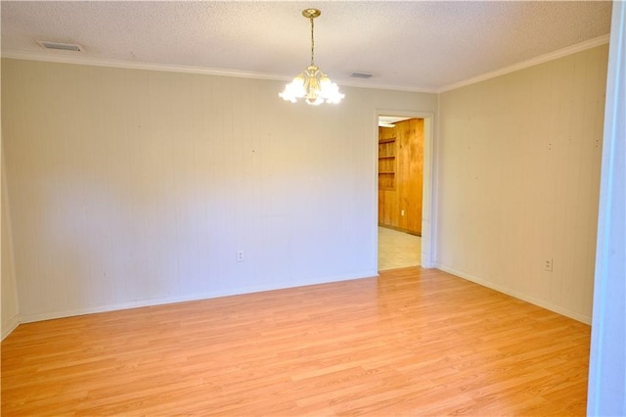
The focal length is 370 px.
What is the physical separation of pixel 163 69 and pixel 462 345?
11.9 feet

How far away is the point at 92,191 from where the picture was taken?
3473mm

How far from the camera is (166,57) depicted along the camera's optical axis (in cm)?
335

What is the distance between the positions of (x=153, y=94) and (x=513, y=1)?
122 inches

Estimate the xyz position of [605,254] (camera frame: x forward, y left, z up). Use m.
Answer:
(1.53, -1.22, -0.19)

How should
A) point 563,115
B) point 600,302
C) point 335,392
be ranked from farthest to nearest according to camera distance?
point 563,115
point 335,392
point 600,302

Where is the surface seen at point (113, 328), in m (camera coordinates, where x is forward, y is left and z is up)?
(3.21, 1.74, -1.05)

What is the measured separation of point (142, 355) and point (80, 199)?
165 centimetres

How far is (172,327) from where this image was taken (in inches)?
127

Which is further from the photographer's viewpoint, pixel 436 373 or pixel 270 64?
pixel 270 64

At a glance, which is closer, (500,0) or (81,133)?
(500,0)

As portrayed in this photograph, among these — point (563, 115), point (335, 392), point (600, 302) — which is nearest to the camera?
point (600, 302)

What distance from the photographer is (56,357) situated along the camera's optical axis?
2.71 m

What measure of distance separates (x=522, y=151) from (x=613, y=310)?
2.58 metres

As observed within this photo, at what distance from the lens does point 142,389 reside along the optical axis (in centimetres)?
231

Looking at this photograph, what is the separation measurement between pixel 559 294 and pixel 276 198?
295 centimetres

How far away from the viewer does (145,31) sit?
2.73 m

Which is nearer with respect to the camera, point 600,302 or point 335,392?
point 600,302

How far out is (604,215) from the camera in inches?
59.8

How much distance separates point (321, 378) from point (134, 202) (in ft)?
8.11

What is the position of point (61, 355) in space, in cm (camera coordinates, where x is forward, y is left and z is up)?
(274, 188, -110)

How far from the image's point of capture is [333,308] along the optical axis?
3627 millimetres

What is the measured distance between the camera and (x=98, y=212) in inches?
138
